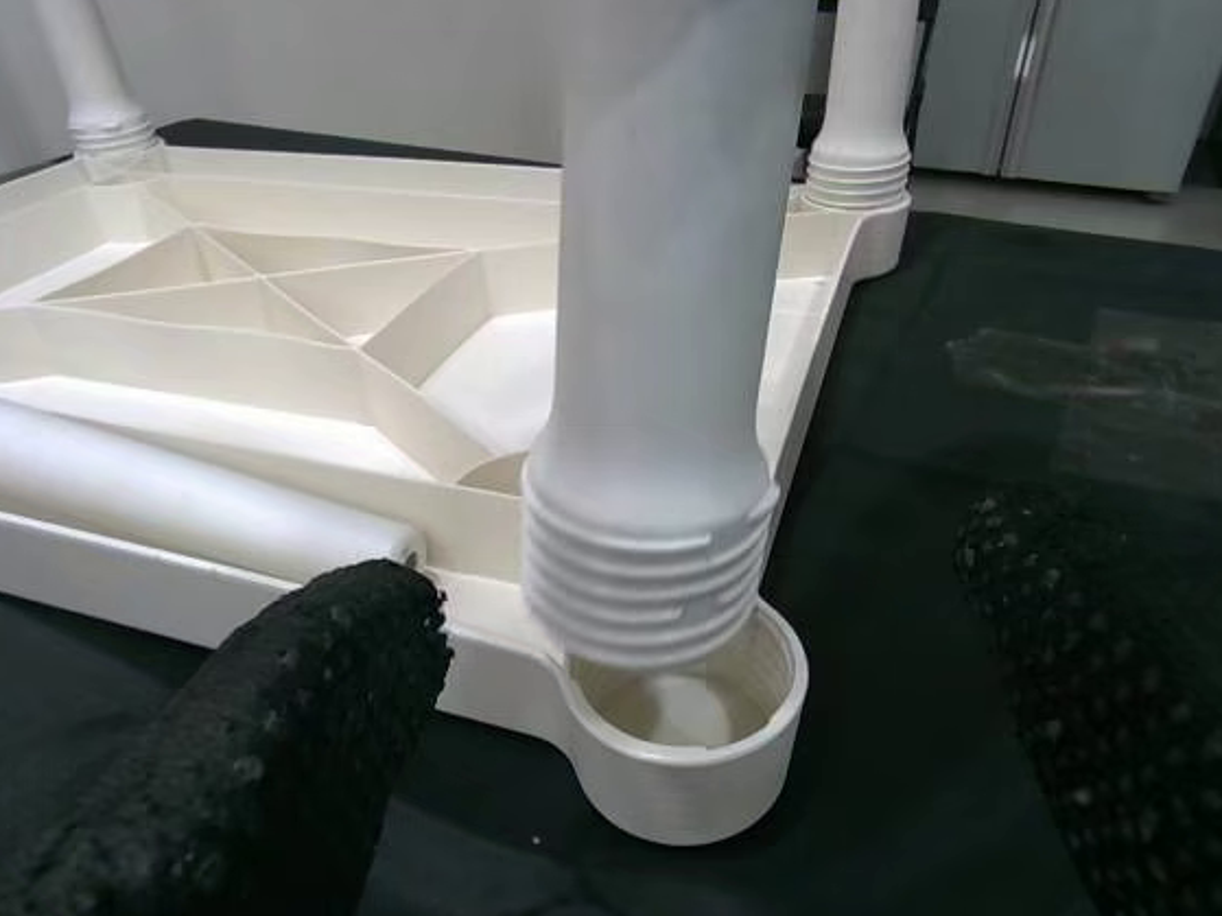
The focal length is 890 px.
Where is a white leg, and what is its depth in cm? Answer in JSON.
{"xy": [648, 486], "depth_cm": 15.7}
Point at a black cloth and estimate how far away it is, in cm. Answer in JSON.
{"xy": [906, 897], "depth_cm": 20.1}
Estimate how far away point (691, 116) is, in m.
0.12
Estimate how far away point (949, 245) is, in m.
0.53
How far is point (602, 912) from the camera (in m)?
0.20
